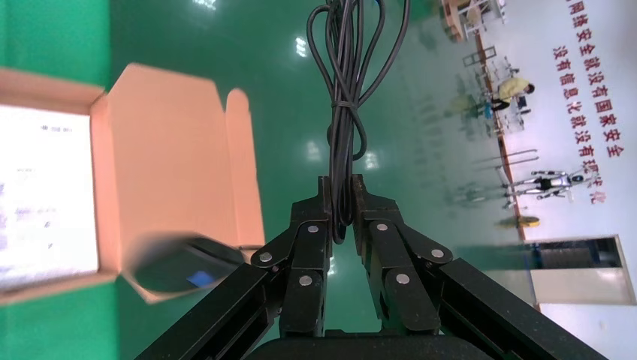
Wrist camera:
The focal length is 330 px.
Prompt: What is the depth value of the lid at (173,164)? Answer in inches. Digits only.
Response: 18.6

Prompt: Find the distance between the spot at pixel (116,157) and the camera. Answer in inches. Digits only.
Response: 16.6

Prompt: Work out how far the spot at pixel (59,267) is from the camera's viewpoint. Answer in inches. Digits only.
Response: 15.4

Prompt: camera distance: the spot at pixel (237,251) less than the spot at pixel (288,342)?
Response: no

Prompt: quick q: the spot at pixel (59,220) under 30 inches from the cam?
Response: yes

